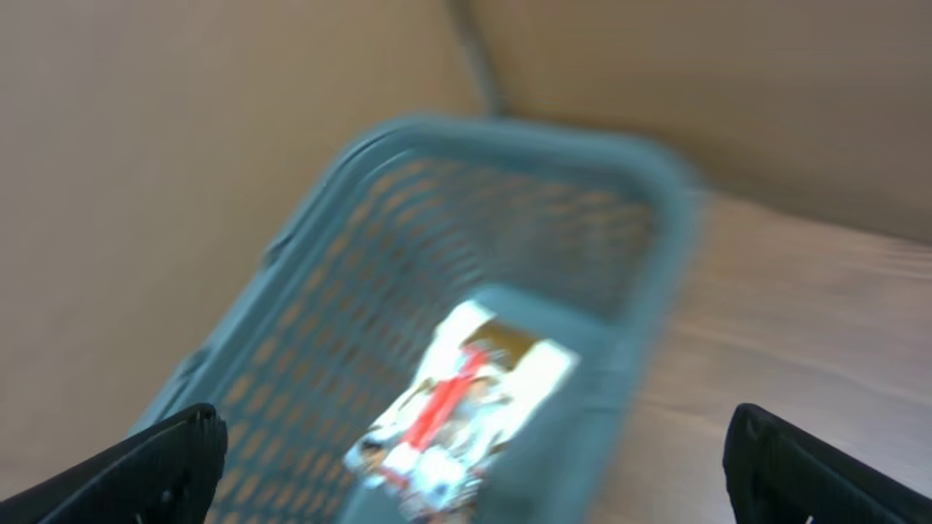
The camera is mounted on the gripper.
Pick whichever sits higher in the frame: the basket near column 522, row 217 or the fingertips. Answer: The basket near column 522, row 217.
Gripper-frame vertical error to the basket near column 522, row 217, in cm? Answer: 8.0 centimetres down.
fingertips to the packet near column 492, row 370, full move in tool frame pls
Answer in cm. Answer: 2.7 centimetres right; 25.9 centimetres down; 34.2 centimetres forward.
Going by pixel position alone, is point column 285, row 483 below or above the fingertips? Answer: Below.
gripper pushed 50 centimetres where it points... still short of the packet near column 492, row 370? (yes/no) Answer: No.
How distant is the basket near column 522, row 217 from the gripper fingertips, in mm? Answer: 350 millimetres.
